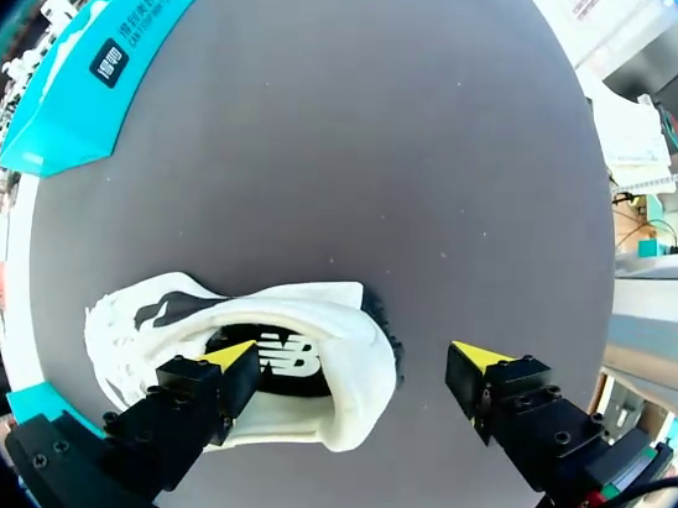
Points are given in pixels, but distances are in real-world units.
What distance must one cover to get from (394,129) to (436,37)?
15.7cm

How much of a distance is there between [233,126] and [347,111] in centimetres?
10.8

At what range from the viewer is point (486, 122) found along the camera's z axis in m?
0.20

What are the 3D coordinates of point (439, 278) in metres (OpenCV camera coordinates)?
(0.081, 0.020, 0.200)

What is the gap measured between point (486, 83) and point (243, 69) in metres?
0.27

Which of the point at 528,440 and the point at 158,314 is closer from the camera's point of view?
the point at 528,440

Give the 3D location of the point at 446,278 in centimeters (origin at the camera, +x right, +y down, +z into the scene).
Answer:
(8.7, 2.1, 20.0)

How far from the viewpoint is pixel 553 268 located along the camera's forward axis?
0.642 ft

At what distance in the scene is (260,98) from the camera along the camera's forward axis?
21.3 cm

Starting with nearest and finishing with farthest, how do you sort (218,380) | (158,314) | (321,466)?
(218,380) → (158,314) → (321,466)

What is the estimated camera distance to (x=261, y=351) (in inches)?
6.34

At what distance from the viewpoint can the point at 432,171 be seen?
0.20 meters

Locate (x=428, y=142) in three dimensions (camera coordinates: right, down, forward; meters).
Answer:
(0.078, -0.098, 0.206)

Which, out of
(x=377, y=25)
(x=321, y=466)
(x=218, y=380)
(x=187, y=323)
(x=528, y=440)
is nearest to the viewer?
(x=528, y=440)

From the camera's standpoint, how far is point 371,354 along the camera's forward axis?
0.11 meters

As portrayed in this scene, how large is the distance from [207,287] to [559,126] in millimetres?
419

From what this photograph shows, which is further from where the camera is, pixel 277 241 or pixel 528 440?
pixel 277 241

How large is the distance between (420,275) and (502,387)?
145mm

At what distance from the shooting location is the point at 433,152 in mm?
205

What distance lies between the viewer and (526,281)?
0.20 metres

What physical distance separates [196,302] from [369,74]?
0.807 feet

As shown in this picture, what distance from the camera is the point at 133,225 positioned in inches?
8.32

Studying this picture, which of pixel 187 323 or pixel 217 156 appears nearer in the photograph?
pixel 187 323
